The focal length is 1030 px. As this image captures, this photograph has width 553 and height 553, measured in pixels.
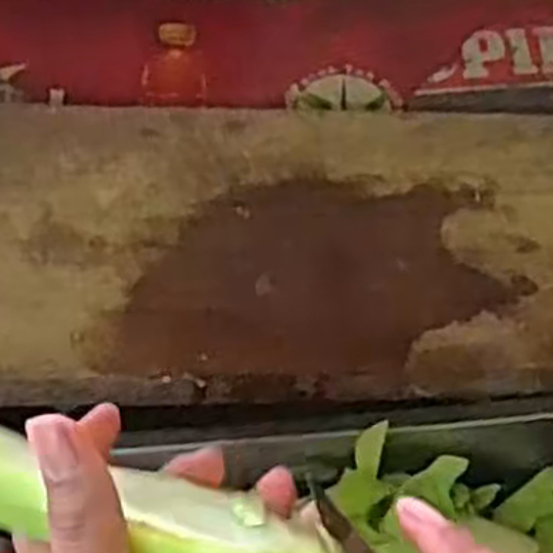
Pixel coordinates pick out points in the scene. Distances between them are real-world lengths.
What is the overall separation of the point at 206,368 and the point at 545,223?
17.8cm

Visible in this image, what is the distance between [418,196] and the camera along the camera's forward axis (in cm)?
49.6

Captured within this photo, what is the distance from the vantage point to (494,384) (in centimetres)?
45.7

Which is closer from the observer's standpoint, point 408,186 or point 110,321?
point 110,321

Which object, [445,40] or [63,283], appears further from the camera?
[445,40]

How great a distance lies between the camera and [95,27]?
584 mm

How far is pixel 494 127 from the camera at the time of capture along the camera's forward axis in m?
0.520

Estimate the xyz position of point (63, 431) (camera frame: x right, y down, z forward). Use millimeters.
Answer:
(-53, 38, 263)

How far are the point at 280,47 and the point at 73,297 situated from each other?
21.7 centimetres

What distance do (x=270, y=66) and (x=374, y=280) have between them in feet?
0.571

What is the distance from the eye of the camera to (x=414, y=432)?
46.2 cm

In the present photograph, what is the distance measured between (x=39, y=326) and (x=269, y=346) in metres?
0.098

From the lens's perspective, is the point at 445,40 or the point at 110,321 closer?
the point at 110,321

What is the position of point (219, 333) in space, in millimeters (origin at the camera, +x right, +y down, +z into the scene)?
(-24, 24, 449)

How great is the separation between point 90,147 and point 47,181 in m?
0.028

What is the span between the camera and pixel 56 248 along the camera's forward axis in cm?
46.4

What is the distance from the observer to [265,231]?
0.478 meters

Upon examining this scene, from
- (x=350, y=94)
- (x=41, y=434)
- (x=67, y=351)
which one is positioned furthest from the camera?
(x=350, y=94)

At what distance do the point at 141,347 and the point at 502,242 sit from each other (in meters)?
0.175

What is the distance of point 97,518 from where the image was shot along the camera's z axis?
26.4cm

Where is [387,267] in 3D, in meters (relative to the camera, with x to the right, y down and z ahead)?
(0.051, -0.004, 0.473)

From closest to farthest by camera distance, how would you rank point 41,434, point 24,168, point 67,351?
point 41,434 → point 67,351 → point 24,168

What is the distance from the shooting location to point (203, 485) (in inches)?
13.36
